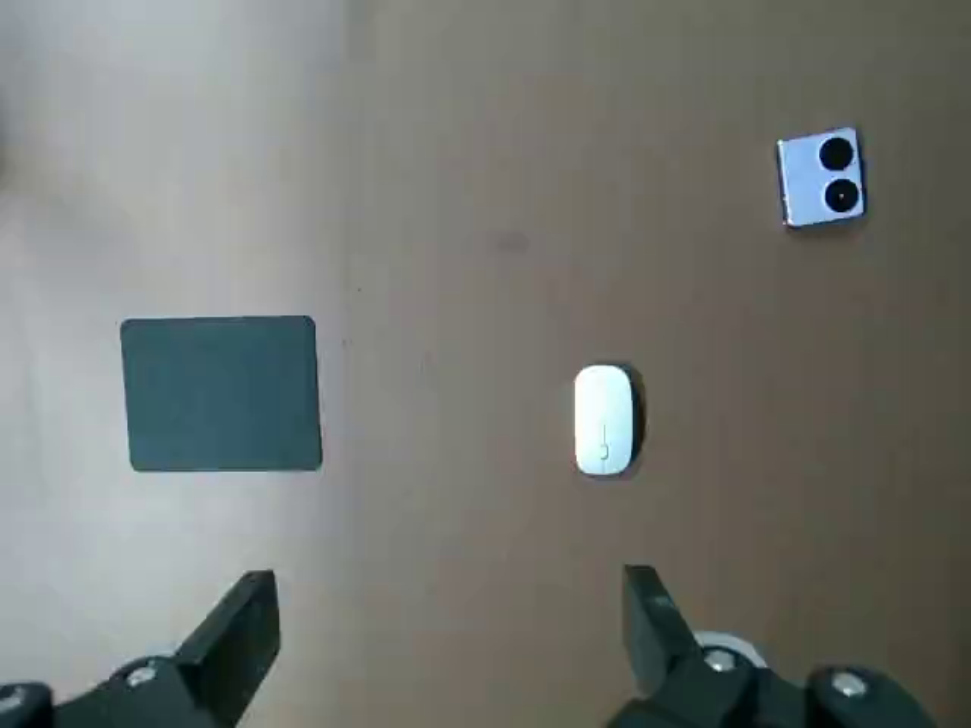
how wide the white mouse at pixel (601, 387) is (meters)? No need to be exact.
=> 0.06
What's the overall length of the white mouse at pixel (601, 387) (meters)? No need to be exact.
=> 0.11
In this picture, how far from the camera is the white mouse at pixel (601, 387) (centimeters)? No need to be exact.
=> 60
